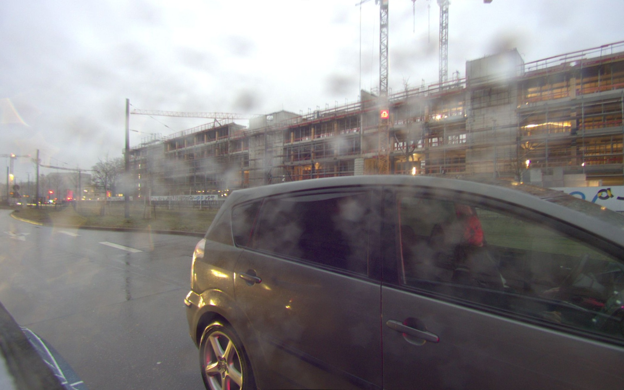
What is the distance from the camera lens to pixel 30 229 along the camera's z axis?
16432mm

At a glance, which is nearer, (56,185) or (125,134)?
(125,134)

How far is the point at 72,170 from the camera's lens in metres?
37.0

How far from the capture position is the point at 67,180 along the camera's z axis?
36575 mm

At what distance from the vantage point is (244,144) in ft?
246

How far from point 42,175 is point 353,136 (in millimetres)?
49283

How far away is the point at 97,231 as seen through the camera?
48.5ft

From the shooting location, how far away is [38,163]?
53.8m

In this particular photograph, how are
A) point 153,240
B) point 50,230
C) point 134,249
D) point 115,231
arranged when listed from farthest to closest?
point 50,230, point 115,231, point 153,240, point 134,249

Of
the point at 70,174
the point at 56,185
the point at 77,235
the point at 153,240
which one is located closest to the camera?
the point at 153,240

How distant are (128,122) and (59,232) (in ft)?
50.9

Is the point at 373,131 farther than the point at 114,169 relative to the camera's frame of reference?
Yes

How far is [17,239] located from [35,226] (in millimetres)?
6881

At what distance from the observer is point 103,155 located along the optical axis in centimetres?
3030

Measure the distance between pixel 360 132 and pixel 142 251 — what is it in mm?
47674

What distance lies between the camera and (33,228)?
16.5 m

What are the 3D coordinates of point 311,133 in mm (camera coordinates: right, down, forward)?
(810, -11011, 60604)

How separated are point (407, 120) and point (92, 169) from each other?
29.8m

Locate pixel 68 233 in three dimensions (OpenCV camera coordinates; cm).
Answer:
(-1038, 166, 1407)

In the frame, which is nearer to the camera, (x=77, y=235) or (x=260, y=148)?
(x=77, y=235)

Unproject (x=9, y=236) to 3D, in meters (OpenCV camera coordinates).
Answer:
(-12.01, 1.68, 13.09)

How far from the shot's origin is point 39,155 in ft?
178

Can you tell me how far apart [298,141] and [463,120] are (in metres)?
34.9
